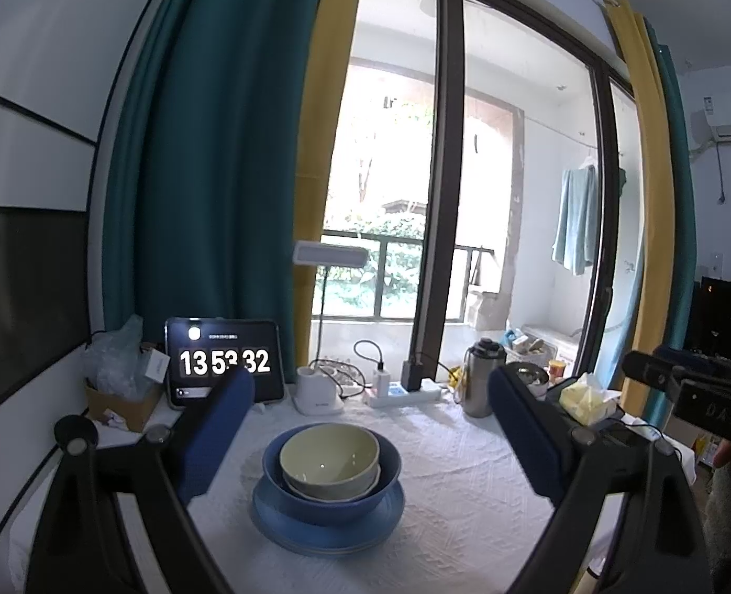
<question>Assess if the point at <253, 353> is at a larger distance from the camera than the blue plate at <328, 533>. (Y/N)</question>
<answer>Y</answer>
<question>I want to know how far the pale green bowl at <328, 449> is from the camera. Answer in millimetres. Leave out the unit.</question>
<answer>387</answer>
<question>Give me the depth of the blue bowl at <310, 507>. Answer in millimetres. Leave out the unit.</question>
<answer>273</answer>
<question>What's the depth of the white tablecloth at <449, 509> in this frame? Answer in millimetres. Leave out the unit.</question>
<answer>381</answer>
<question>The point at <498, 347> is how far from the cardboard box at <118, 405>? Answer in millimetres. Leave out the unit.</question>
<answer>749</answer>
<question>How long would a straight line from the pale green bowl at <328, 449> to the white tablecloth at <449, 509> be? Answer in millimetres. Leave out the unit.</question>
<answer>200</answer>
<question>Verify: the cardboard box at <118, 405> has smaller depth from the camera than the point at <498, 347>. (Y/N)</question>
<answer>Y</answer>
